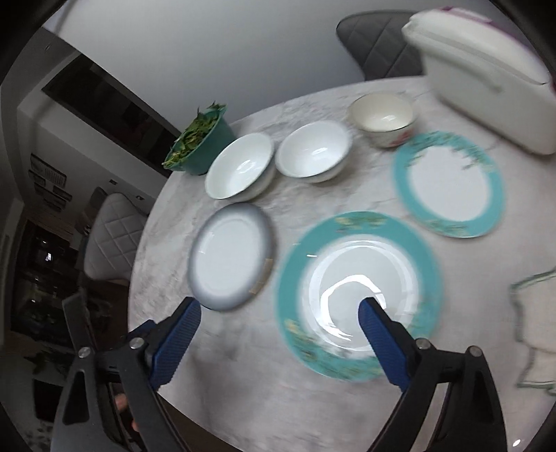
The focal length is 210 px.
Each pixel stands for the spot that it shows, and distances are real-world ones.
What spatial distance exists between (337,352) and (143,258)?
0.54 metres

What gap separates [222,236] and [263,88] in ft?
2.56

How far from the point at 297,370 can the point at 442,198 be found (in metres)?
0.28

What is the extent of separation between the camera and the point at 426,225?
20.6 centimetres

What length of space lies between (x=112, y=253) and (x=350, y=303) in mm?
1044

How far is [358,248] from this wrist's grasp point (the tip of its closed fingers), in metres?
0.15

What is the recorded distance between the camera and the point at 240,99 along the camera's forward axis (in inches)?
32.82

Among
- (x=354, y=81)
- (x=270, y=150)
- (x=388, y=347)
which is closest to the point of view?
(x=388, y=347)

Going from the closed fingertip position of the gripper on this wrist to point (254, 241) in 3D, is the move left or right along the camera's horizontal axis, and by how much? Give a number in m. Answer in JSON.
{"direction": "left", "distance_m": 0.038}

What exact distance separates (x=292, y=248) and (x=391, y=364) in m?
0.21

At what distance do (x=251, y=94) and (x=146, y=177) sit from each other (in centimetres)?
156.3

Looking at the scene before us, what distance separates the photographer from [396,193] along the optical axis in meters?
0.24

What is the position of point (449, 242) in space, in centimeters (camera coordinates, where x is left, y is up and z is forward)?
(-19.7, -0.1, 18.6)

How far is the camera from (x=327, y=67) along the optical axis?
607mm

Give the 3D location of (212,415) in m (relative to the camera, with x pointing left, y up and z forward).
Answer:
(0.109, -0.290, 0.251)

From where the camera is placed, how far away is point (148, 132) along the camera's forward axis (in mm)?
2579

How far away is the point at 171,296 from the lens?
390mm

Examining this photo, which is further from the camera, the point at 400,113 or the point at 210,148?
the point at 210,148

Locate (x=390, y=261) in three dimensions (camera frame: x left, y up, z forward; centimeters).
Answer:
(-12.8, -2.3, 21.8)

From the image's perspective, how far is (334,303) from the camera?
237 mm

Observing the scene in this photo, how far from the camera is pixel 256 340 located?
0.27 m

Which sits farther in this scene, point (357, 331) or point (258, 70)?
point (258, 70)

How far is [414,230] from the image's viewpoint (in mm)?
201

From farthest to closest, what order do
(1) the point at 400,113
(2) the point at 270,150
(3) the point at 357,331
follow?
(2) the point at 270,150, (1) the point at 400,113, (3) the point at 357,331

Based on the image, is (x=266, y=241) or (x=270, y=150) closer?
(x=266, y=241)

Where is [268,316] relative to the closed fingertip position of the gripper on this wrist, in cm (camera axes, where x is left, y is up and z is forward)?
(1.5, -6.4, 14.4)

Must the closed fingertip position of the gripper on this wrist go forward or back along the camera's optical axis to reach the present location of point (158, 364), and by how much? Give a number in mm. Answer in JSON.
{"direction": "back", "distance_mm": 67}
